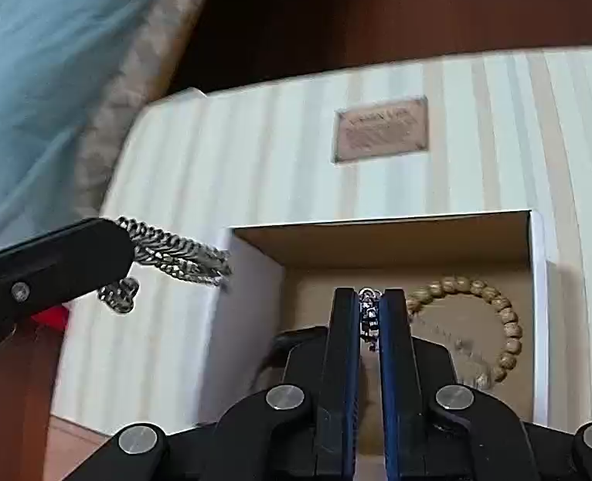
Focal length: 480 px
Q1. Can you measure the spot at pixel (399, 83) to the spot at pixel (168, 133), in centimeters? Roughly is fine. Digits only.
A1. 24

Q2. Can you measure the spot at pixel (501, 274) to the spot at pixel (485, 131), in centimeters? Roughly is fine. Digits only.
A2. 10

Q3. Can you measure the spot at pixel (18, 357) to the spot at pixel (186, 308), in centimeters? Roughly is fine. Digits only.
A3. 114

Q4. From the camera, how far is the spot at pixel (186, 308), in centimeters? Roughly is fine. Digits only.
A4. 37

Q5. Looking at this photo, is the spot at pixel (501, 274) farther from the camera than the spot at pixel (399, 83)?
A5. no

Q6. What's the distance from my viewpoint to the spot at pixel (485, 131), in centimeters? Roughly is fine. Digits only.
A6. 30

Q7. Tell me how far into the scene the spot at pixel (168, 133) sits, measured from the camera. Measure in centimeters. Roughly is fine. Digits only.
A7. 46

